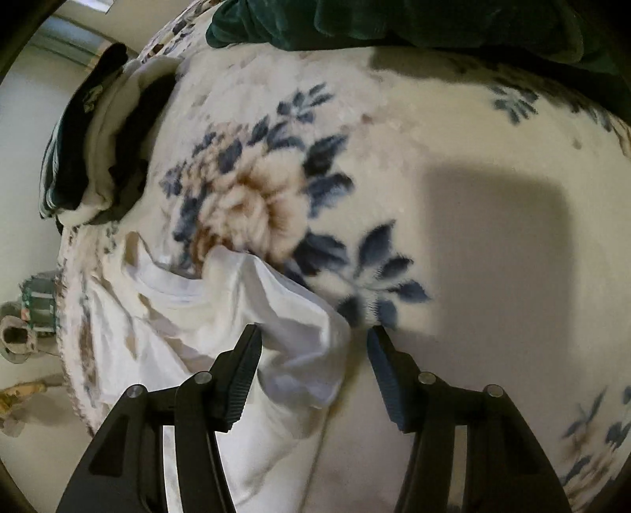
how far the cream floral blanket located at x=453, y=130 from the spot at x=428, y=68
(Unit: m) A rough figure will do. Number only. 0.07
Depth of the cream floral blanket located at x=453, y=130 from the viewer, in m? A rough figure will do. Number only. 0.12
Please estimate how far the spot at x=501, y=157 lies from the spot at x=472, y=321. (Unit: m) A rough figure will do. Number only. 0.10
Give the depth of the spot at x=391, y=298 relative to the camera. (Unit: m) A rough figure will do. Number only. 0.13
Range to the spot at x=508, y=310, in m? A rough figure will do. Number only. 0.10
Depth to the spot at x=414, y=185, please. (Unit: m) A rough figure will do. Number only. 0.13
